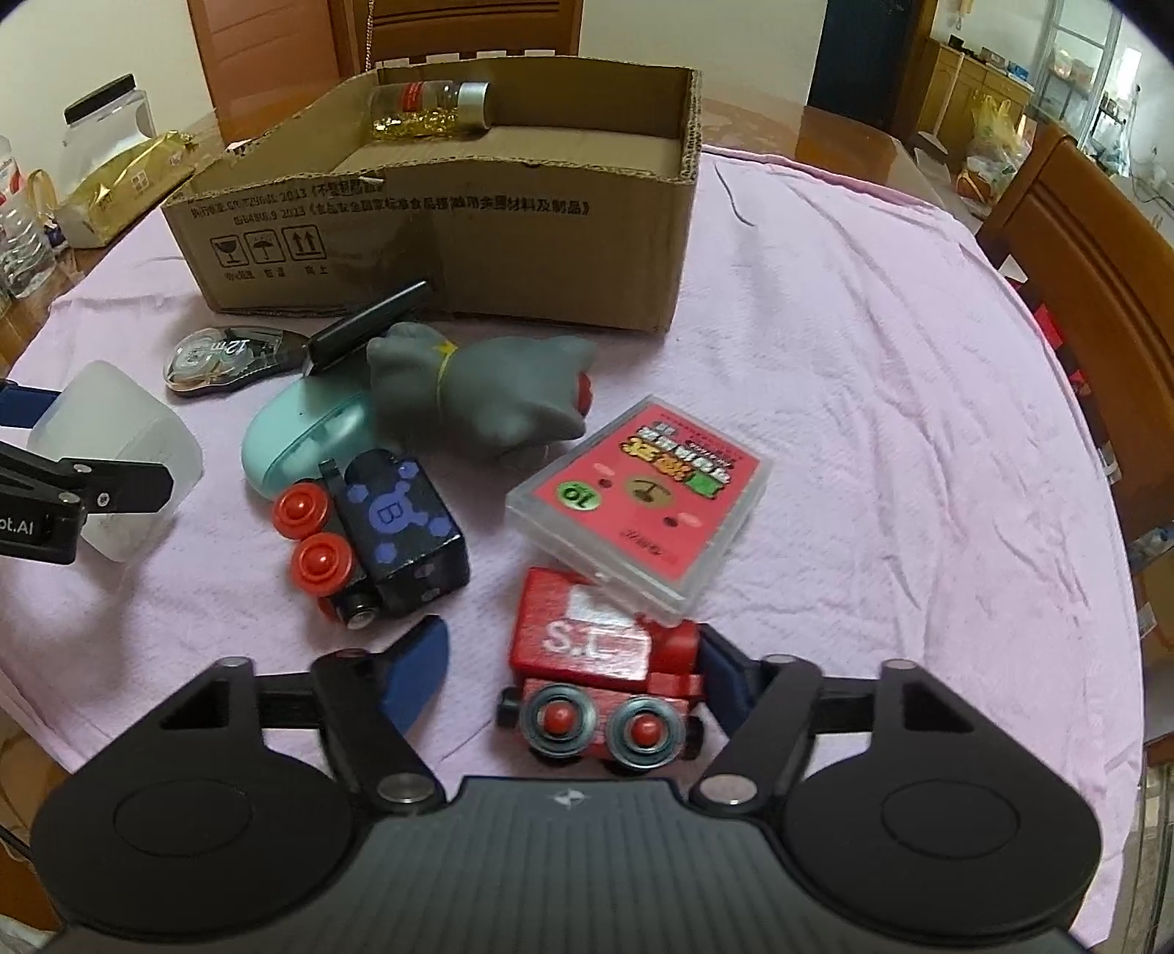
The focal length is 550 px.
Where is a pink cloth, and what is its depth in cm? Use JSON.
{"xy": [935, 518], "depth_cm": 17.9}
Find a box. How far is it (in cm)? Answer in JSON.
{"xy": [560, 213], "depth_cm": 17.7}
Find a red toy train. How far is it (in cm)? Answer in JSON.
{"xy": [609, 684], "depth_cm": 12.7}
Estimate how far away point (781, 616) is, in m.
0.163
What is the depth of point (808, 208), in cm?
30.3
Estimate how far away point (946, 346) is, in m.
0.232
